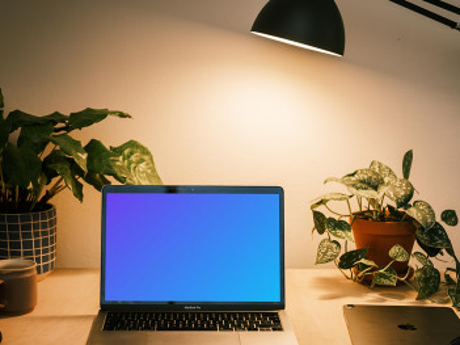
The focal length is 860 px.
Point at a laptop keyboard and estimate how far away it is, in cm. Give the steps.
Position in the image: (191, 322)
Edge pixels: (105, 322), (281, 323)
Span in pixels = √((281 - 105)² + (323 - 322)²) = 176 px
Real span ≈ 28.1 cm
Depth = focal length × real span / span in pixels = 860 × 28.1 / 176 = 137.3 cm
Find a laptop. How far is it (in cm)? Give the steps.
Position in the image: (191, 272)
Edge pixels: (102, 272), (283, 274)
Span in pixels = √((283 - 102)² + (274 - 272)²) = 181 px
Real span ≈ 30.1 cm
Depth = focal length × real span / span in pixels = 860 × 30.1 / 181 = 143.0 cm
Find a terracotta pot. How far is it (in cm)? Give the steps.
Position in the image: (384, 240)
Edge pixels: (351, 227), (410, 249)
Span in pixels = √((410 - 351)² + (249 - 227)²) = 63 px
Real span ≈ 11.5 cm
Depth = focal length × real span / span in pixels = 860 × 11.5 / 63 = 157.0 cm
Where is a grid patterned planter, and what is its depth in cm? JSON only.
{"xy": [16, 238], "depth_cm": 154.2}
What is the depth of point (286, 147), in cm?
169.7
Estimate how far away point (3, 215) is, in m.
1.53
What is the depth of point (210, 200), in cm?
144.2
